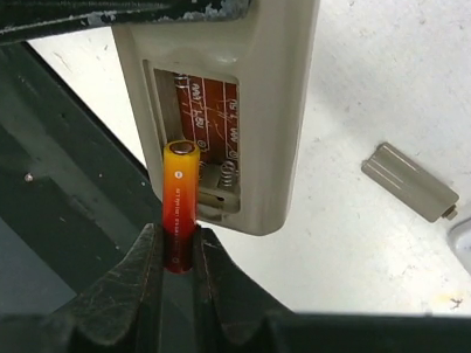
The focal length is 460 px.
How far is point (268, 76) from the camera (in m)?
0.096
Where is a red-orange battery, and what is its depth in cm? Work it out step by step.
Pixel: (180, 153)
Edges: (162, 206), (196, 207)
Apparent size = √((196 − 162)² + (207 − 206)²) = 34 px
True size ≈ 1.0 cm
Depth = focal length × true size ÷ apparent size = 460 × 1.0 ÷ 34 = 13.5 cm
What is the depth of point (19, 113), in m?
0.347
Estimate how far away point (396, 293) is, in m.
0.320
